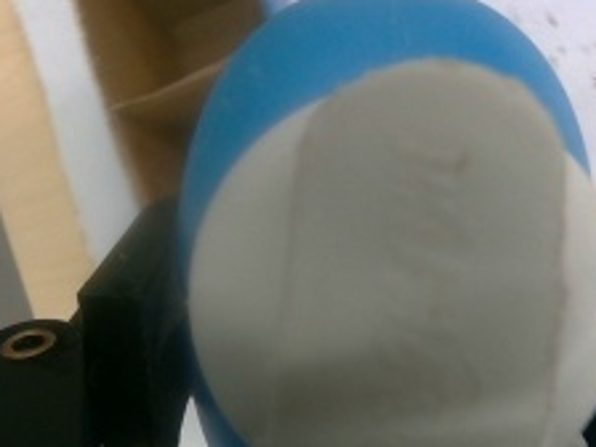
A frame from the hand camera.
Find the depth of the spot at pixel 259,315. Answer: 2.5 in
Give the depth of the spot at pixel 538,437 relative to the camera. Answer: 2.4 in
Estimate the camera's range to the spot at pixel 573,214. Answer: 2.4 in
